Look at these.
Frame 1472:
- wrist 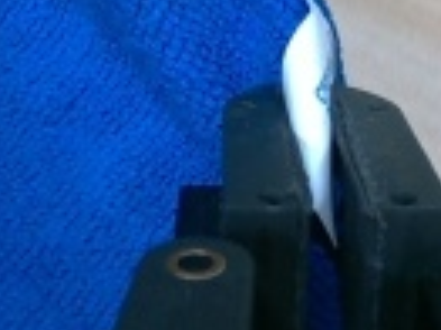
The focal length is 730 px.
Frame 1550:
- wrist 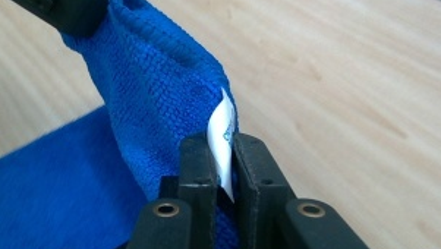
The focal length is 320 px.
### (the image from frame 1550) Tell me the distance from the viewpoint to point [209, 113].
0.101 m

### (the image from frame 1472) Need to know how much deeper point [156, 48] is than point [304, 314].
0.040 m

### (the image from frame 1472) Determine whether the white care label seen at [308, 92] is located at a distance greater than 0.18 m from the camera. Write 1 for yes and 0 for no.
0

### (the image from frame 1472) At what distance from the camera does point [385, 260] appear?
0.075 m

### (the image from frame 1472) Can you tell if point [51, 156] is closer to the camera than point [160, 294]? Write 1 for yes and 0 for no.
0

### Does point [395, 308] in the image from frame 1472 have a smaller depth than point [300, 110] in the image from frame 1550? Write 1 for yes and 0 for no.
1

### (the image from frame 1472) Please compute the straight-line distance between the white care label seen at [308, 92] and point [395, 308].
0.030 m

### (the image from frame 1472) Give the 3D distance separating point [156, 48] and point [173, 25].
0.005 m

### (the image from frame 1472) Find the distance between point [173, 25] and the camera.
0.115 m

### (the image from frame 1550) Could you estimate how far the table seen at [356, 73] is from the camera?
0.266 m

